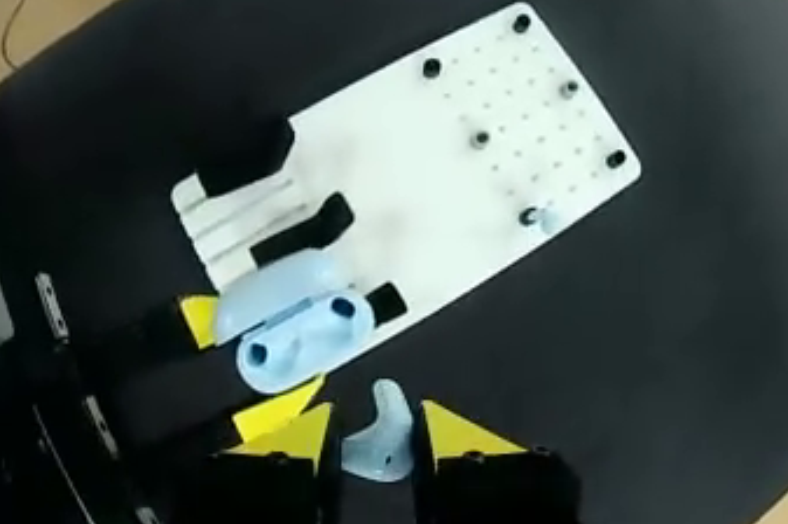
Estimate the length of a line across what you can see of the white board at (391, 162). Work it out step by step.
True size ~ 15.5 cm
Edge pixels: (349, 90), (465, 290)
Size in pixels = sqrt((465 - 349)**2 + (290 - 90)**2) = 231 px
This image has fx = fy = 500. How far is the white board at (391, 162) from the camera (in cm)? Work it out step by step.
Depth = focal length * true size / size in pixels = 500 * 15.5 / 231 = 33.5 cm
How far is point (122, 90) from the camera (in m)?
0.333
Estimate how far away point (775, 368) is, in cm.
31.7
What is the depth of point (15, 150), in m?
0.324
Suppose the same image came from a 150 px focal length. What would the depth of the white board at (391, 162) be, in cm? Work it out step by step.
Depth = focal length * true size / size in pixels = 150 * 15.5 / 231 = 10.1 cm
